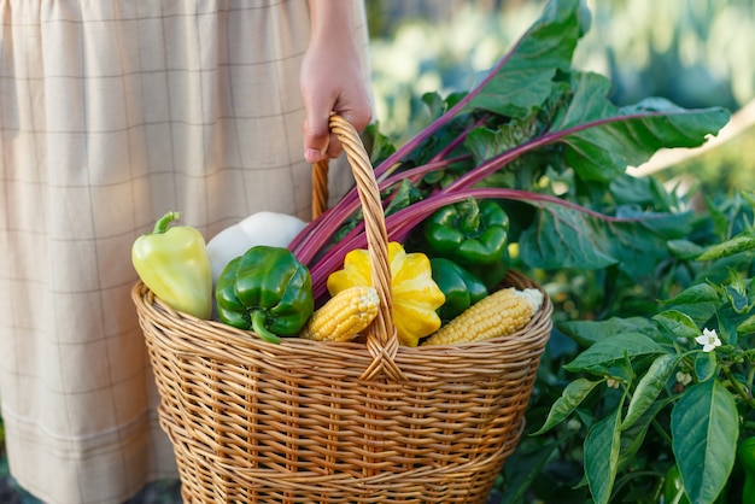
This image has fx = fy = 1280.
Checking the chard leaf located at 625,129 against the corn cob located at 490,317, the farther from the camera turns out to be the chard leaf.
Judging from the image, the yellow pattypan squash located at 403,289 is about 101 millimetres long.
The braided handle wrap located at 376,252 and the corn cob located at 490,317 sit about 148 millimetres from each other.
